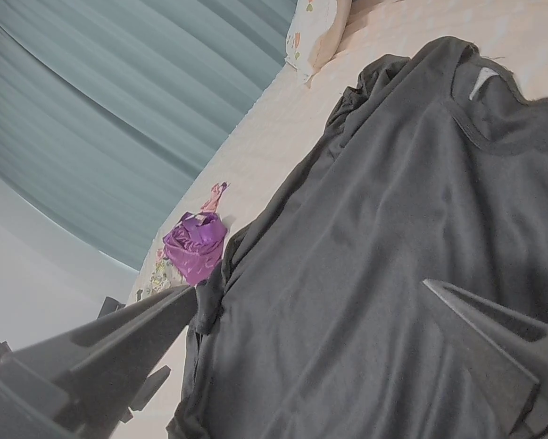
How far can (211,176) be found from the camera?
1.045m

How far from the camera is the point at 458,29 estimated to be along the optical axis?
19.0 centimetres

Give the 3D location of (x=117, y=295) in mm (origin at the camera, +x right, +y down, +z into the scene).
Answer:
(-1765, 919, 2569)

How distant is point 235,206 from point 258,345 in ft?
1.144

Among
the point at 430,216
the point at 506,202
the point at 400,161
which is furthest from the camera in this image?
the point at 400,161

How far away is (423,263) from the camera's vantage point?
14.7cm

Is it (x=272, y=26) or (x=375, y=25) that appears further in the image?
(x=272, y=26)

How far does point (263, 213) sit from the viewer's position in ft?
1.232

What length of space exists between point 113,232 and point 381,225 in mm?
2892

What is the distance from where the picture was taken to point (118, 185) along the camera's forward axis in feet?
6.647

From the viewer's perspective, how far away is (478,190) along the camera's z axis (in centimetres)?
12.7

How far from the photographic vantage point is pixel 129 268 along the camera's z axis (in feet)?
9.177

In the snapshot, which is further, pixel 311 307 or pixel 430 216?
pixel 311 307

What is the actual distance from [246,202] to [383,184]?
1.111 ft

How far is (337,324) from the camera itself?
18.5 cm

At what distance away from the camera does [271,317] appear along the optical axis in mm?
268

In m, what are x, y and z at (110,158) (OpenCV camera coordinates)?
(-1.402, -0.448, 1.836)

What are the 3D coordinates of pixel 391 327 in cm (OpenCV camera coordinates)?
(7.5, 7.4, 14.9)

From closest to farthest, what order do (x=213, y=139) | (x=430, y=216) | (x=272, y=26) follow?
1. (x=430, y=216)
2. (x=272, y=26)
3. (x=213, y=139)

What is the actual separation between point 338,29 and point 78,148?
7.478ft

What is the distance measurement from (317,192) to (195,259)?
32.0 centimetres

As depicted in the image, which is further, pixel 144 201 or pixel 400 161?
pixel 144 201

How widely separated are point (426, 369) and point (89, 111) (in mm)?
2281
